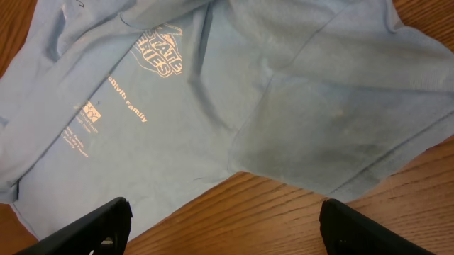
**Question:** Please give the horizontal and the vertical move that line up the jaws with the grey garment at (x=305, y=101).
[1] left by 0.070 meters, up by 0.007 meters
[2] right by 0.070 meters, up by 0.007 meters
**Answer:** [2] right by 0.070 meters, up by 0.007 meters

**Question:** How much more forward travel do the fingers need to be level with the grey garment at (x=305, y=101)?
[1] 0.057 meters
[2] 0.257 meters
[3] 0.121 meters
**Answer:** [3] 0.121 meters

